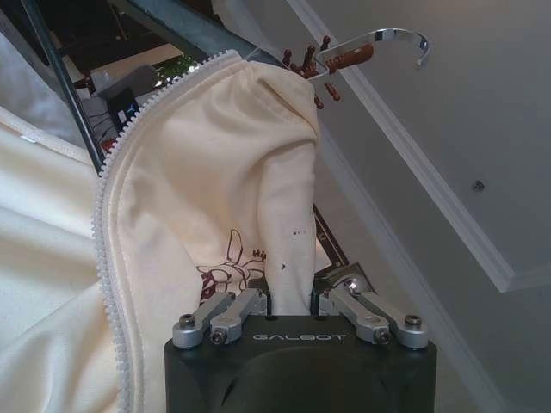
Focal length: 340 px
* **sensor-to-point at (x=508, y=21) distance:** 176 centimeters
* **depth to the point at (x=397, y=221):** 343 centimeters
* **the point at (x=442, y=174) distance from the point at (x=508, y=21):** 118 centimeters
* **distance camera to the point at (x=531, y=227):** 215 centimeters
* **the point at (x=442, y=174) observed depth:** 270 centimeters
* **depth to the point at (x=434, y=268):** 318 centimeters
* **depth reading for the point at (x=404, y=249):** 354 centimeters
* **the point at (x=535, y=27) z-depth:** 165 centimeters
